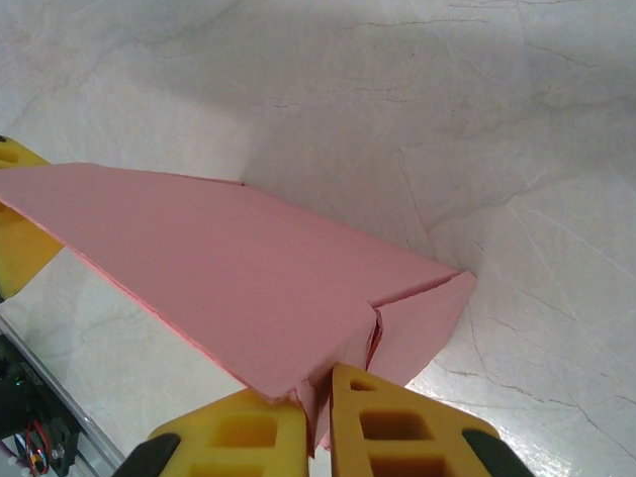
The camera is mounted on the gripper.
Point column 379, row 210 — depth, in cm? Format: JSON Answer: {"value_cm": 21}
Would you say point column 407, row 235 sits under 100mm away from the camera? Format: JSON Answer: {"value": false}
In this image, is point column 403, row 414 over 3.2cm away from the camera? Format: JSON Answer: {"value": true}
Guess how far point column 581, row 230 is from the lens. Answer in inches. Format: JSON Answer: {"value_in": 6}
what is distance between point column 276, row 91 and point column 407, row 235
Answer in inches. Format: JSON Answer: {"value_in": 5}
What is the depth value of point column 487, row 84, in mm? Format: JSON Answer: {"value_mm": 175}
